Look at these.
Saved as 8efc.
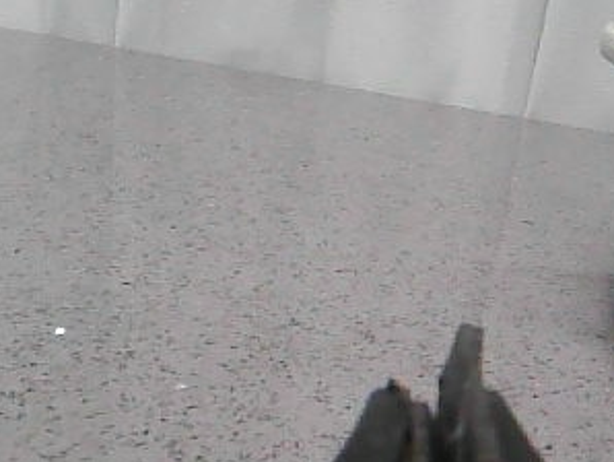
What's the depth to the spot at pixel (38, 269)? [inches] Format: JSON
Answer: {"value_in": 15.9}
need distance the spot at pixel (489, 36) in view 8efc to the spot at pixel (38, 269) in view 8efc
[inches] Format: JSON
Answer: {"value_in": 18.1}
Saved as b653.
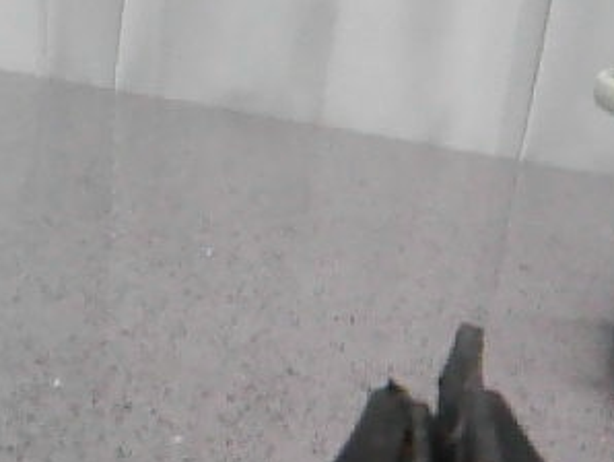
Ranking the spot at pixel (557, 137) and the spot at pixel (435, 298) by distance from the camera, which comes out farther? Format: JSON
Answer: {"value": "spot at pixel (557, 137)"}
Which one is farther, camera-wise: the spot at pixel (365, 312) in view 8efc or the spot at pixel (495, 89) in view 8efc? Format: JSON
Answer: {"value": "spot at pixel (495, 89) in view 8efc"}
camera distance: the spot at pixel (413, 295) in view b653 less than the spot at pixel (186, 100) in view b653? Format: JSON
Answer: {"value": true}
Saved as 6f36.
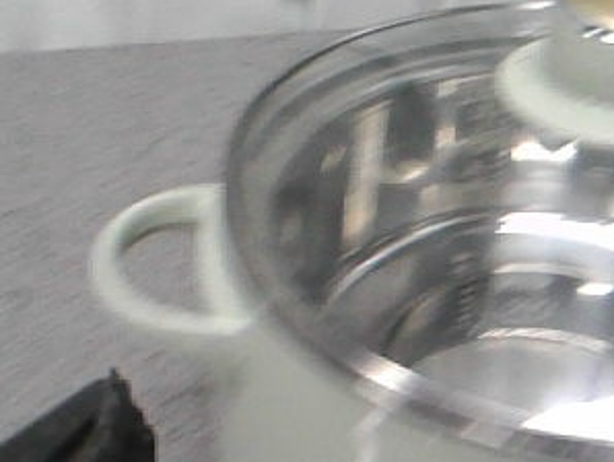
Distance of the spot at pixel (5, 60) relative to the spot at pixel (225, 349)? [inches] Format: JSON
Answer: {"value_in": 17.9}
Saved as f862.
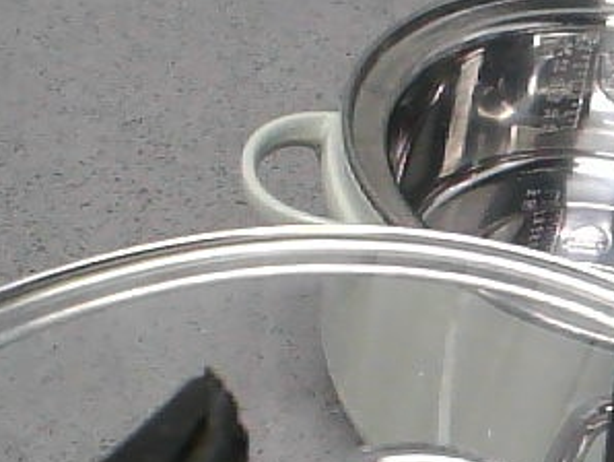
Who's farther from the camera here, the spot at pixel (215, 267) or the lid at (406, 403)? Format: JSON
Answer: {"value": "lid at (406, 403)"}
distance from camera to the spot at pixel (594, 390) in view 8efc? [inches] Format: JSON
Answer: {"value_in": 13.8}
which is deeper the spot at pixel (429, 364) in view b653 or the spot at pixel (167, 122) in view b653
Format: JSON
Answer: {"value": "spot at pixel (167, 122) in view b653"}
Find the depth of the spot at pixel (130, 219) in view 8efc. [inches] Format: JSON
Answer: {"value_in": 18.3}
